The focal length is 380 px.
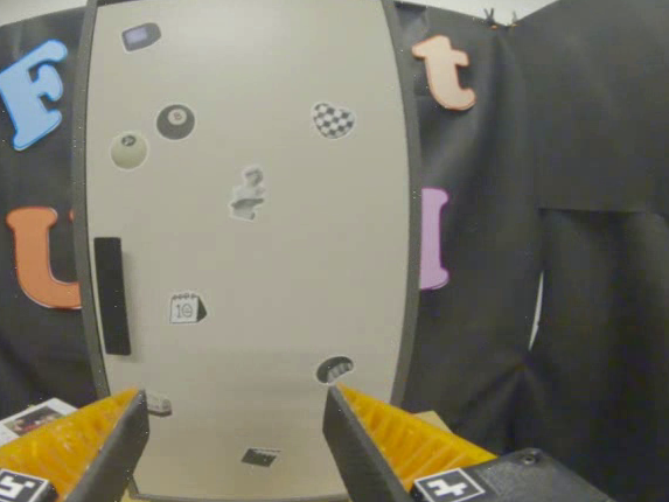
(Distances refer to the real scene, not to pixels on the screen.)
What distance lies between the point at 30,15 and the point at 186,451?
1.59 metres

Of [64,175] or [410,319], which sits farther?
[64,175]

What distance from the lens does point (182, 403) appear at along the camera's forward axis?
1.360ft

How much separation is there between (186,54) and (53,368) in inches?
36.46

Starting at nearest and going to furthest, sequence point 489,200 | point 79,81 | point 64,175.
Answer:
1. point 79,81
2. point 64,175
3. point 489,200

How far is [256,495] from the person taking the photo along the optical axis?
0.46 m

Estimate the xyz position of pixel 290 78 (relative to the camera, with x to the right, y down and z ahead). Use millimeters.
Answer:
(-39, -230, 396)

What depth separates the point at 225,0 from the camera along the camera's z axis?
36.5 centimetres

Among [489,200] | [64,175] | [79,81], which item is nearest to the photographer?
[79,81]

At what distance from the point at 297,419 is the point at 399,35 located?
0.59 meters

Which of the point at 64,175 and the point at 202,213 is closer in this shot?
the point at 202,213

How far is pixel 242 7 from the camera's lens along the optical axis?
37.1 centimetres

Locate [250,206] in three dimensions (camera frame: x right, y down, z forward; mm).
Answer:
(-91, -57, 404)

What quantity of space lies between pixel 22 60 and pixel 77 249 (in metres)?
0.99

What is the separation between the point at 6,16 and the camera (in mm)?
709

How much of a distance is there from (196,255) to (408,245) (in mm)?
248

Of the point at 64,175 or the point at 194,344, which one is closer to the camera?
the point at 194,344

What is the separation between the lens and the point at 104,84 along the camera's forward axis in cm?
34.4

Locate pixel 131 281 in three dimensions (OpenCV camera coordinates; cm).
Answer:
(-22.8, 4.2, 38.2)

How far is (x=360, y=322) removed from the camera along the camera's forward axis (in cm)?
45.0

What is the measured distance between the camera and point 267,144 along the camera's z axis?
40.0 centimetres

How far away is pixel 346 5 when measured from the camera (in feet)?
1.30

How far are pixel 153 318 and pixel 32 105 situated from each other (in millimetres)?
916
